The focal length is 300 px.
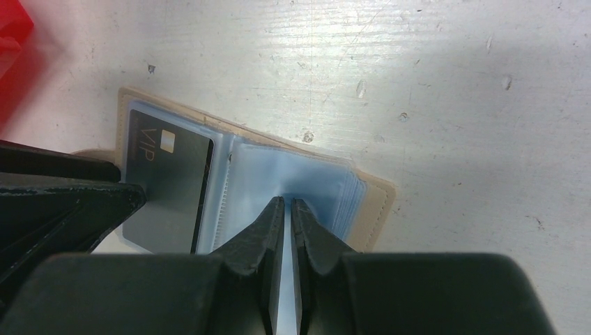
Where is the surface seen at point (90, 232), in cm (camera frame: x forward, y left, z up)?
(15.1, 10.2, -3.3)

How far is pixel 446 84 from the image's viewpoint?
119 millimetres

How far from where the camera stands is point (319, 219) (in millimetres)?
150

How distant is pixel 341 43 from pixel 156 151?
11.5 centimetres

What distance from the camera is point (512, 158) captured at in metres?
0.118

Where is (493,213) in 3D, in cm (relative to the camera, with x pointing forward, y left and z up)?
(12.6, -8.4, -2.0)

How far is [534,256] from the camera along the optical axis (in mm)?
125

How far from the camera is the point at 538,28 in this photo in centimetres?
10.4

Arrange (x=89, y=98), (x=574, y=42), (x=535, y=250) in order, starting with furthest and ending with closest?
(x=89, y=98)
(x=535, y=250)
(x=574, y=42)

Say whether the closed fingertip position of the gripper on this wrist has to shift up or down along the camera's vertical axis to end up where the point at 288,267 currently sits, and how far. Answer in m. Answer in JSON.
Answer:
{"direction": "down", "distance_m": 0.036}

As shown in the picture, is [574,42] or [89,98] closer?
[574,42]

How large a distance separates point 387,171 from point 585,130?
0.233ft

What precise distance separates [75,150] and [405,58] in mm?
211

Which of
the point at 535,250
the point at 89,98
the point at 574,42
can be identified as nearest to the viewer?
the point at 574,42

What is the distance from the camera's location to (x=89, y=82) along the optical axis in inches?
7.10

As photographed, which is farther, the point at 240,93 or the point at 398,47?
the point at 240,93

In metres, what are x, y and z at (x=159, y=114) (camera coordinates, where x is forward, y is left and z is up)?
(0.167, 0.074, 0.029)

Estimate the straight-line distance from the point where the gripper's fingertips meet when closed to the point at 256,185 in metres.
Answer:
0.019

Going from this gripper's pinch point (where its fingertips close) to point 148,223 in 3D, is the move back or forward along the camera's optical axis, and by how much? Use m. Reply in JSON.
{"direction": "forward", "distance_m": 0.037}

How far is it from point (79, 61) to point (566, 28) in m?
0.234

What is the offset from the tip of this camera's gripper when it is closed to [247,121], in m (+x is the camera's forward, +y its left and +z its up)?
(0.003, 0.020, 0.041)

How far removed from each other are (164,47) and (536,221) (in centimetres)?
18.9

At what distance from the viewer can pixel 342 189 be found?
0.143m

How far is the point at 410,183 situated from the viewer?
0.134 meters

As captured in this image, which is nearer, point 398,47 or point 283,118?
point 398,47

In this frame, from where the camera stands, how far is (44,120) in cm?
20.4

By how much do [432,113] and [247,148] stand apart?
8.6 cm
